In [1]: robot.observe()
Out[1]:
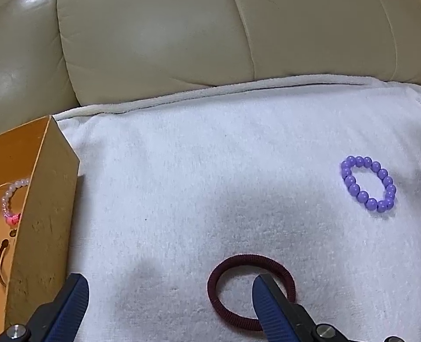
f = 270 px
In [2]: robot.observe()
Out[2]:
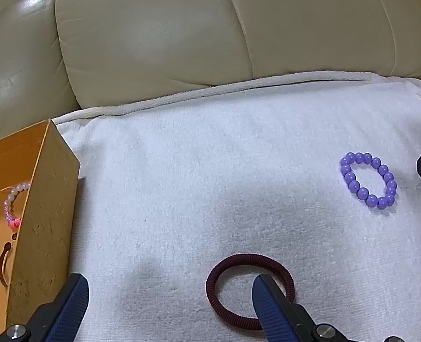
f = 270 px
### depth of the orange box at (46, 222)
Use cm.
16.0 centimetres.

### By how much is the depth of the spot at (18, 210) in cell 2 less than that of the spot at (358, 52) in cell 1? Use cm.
12.3 centimetres.

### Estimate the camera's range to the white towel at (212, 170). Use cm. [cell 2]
22.8 centimetres.

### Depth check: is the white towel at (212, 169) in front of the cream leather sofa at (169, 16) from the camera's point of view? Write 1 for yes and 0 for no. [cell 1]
1

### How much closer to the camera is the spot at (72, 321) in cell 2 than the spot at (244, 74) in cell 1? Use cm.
25.1 centimetres.

